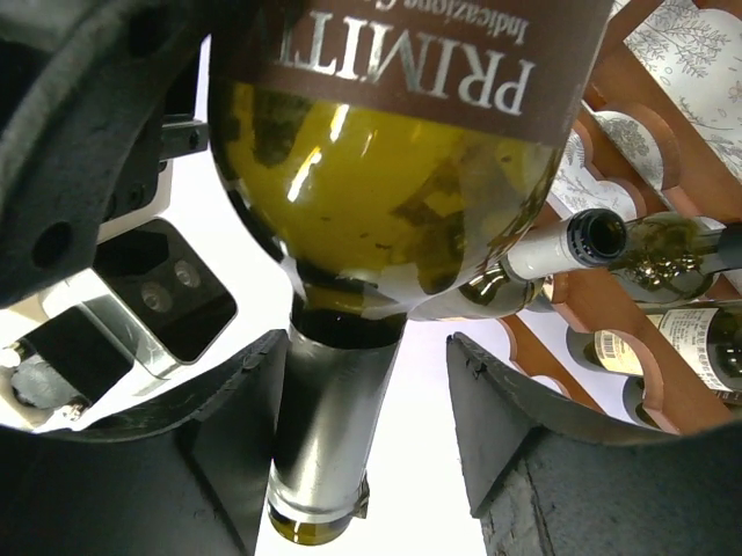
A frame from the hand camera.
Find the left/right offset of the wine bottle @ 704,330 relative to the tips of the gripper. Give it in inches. Around 10.4 inches right.
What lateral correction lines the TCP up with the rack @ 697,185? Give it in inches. Best guess: 8.3 inches right.
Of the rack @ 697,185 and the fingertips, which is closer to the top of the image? The rack @ 697,185 is nearer the top of the image than the fingertips.
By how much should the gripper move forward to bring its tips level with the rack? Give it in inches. About 6.1 inches, forward only.
